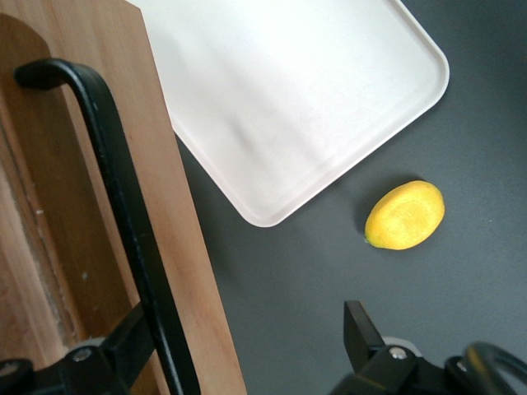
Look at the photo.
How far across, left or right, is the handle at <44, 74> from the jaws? 2.8 inches left, approximately.
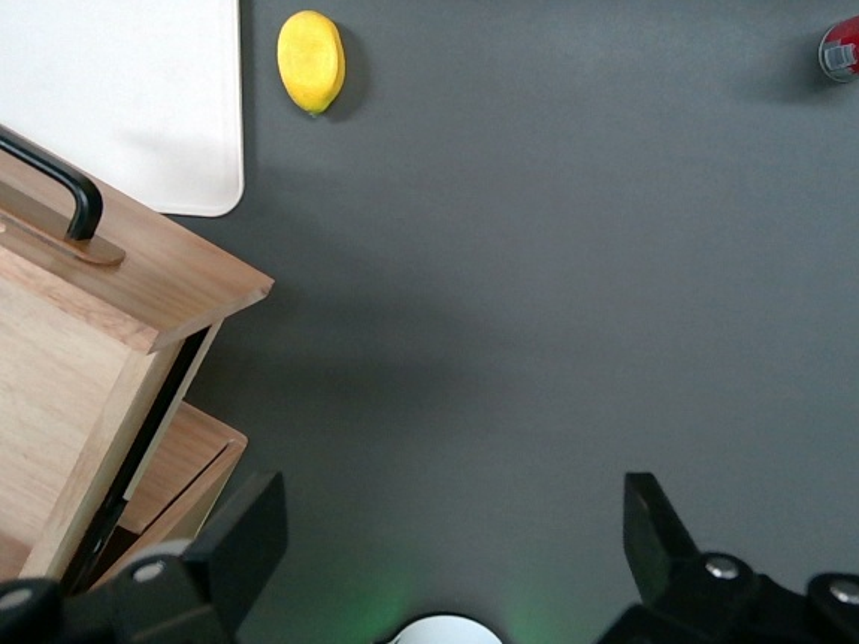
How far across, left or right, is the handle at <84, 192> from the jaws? 7.9 inches left, approximately.
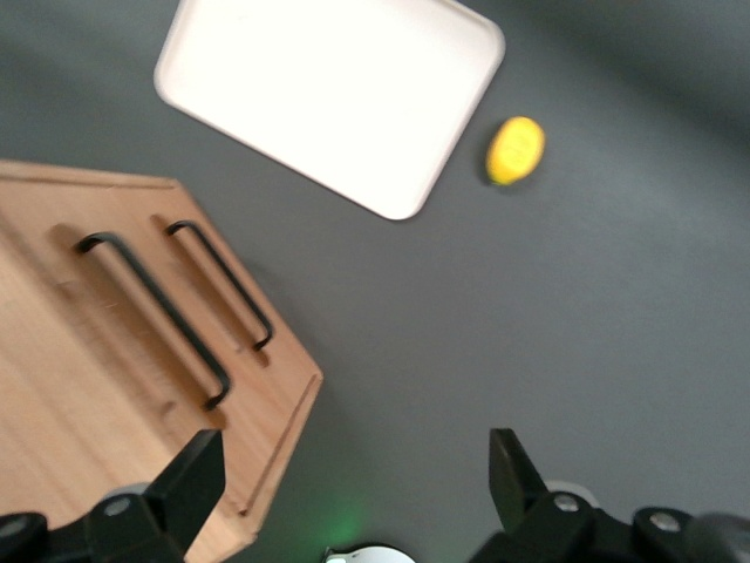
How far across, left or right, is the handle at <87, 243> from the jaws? 8.6 inches left, approximately.
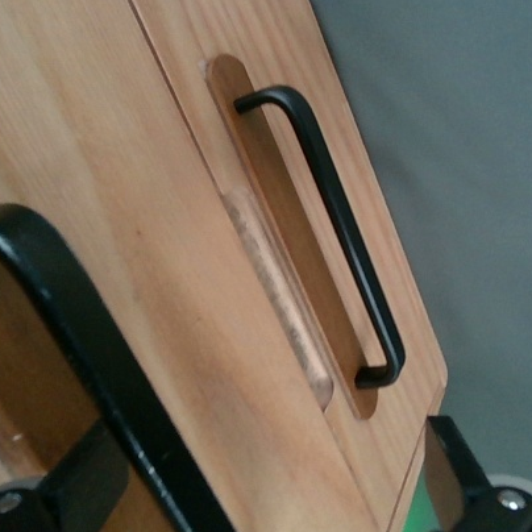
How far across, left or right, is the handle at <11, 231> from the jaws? 2.2 inches left, approximately.
